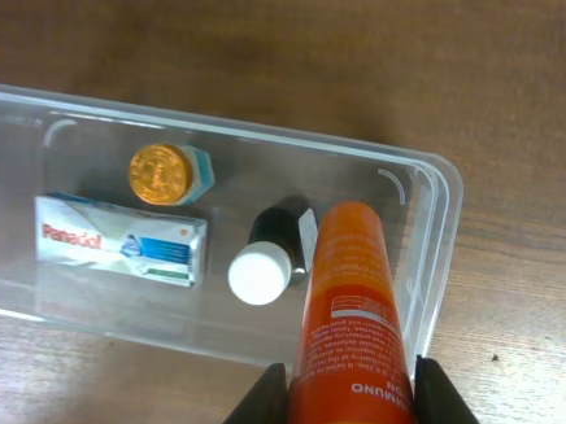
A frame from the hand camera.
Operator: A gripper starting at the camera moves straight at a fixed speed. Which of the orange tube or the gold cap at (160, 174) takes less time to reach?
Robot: The orange tube
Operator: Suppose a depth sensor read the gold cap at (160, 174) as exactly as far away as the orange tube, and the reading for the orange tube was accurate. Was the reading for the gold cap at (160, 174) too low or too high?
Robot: Too low
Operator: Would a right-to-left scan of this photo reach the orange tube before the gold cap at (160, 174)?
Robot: Yes
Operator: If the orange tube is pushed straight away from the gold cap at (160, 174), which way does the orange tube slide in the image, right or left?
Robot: Right
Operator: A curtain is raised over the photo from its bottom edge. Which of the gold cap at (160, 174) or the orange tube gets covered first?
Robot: The orange tube
